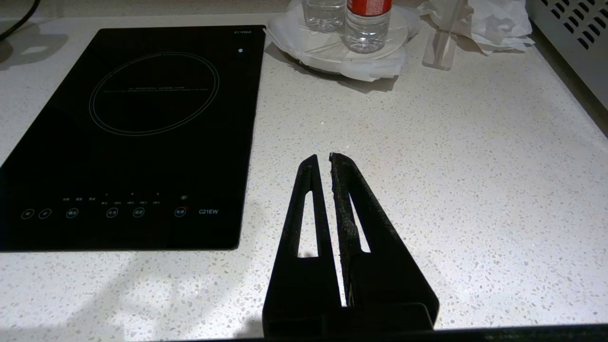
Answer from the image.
* **dist the hob @ 128,128 to the point at 455,291:** 437 mm.
* **the point at 191,110 depth from viewpoint:** 431 mm.
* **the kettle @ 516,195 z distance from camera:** Not in frame.
